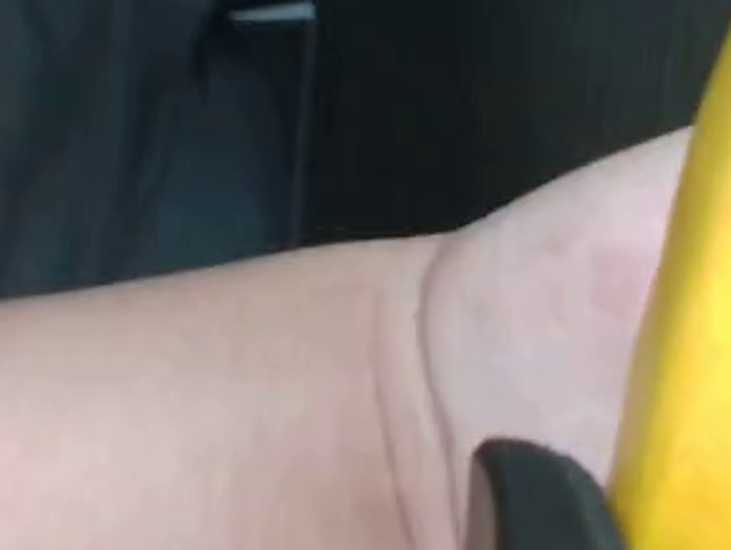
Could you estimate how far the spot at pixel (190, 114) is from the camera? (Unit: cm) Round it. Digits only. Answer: 50
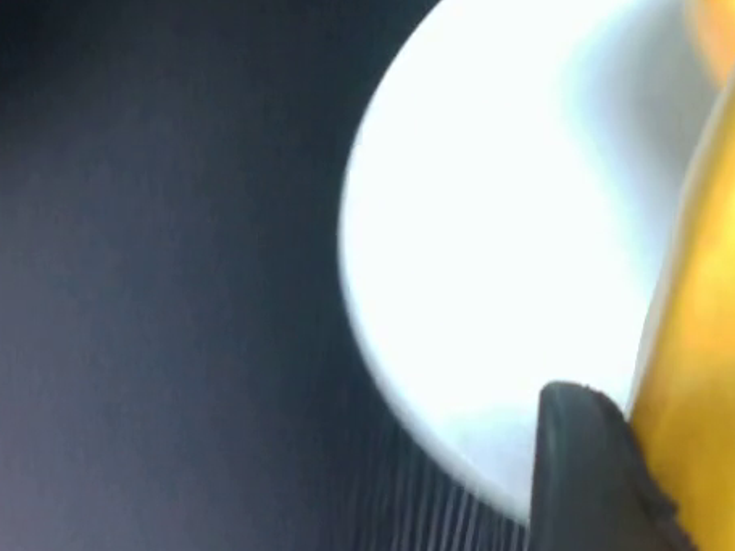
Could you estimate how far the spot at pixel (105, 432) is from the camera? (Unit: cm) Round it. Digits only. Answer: 33
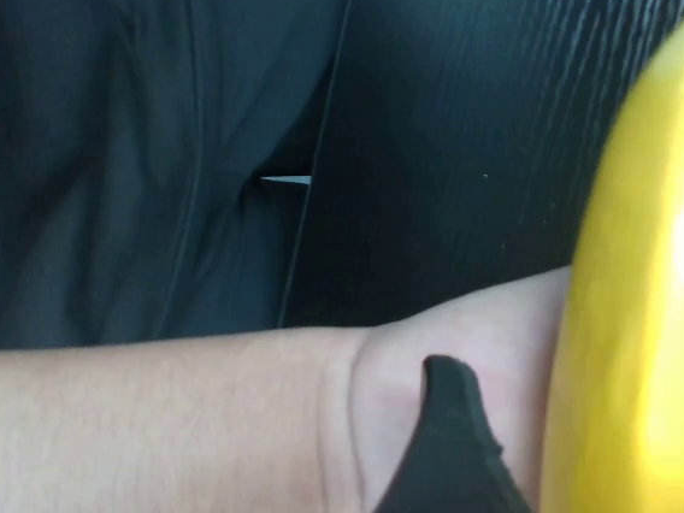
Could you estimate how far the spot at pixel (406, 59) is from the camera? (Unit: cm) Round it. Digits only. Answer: 35
